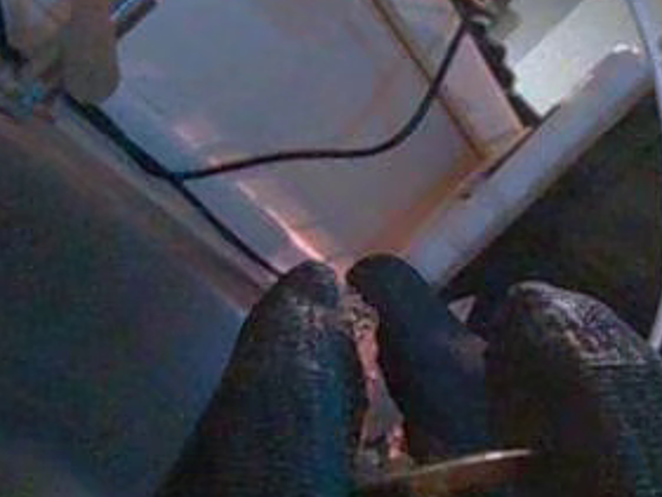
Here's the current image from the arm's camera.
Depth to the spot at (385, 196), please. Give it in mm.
813
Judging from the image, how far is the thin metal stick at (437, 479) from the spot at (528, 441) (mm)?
9
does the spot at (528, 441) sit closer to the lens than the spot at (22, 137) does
Yep
